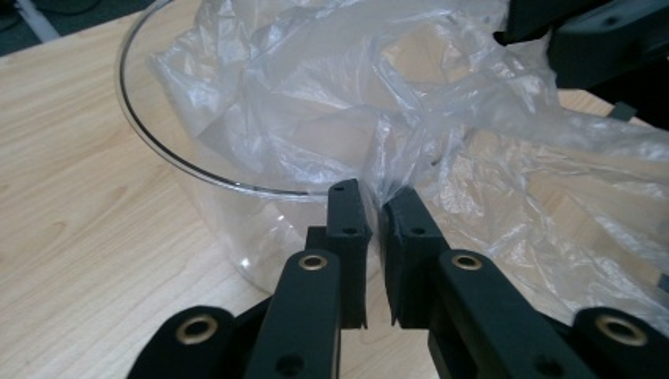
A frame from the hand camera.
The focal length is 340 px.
Question: distance from camera to the spot at pixel <193, 269> (mm)? No need to be exact.
Answer: roughly 254 millimeters

Question: is the spot at pixel <57, 359> further away than 400 millimeters from cam
Answer: no

Question: What distance separates the bag at <316, 95> from the camera (mm)? No need to be exact.
Answer: roughly 158 millimeters

Question: Would the spot at pixel <619, 26> be farther from the viewpoint than the spot at pixel <171, 277>?
Answer: no

Question: Now determine: the spot at pixel <616, 251> or the spot at pixel <84, 329>, which is farther from the camera?
Answer: the spot at pixel <616, 251>

Question: So how far away from us is the spot at pixel <147, 166> in this picture (mm)? No need to be exact.
Answer: roughly 301 millimeters

